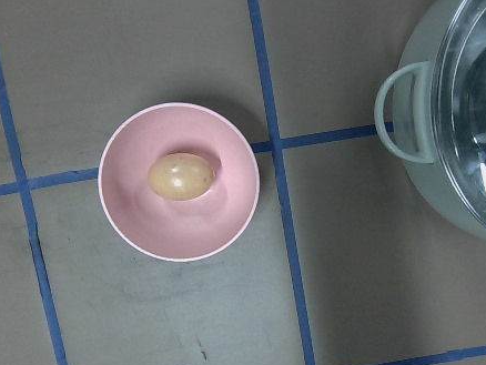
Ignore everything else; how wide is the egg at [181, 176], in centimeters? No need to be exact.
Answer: To grasp the egg at [181, 176], the gripper must open about 6 centimeters.
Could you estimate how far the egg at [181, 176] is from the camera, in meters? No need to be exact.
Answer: Measured from the camera, the egg at [181, 176] is 0.44 meters away.
